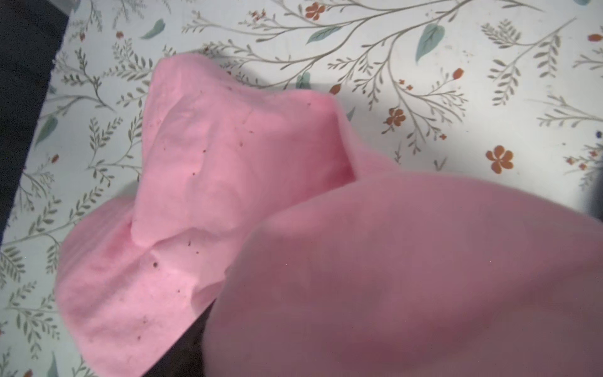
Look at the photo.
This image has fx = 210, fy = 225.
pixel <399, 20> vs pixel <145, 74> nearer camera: pixel <399, 20>
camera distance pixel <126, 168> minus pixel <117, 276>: 41 mm
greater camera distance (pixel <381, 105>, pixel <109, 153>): pixel <109, 153>
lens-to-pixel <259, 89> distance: 167 mm
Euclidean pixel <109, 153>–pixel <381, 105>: 232 mm
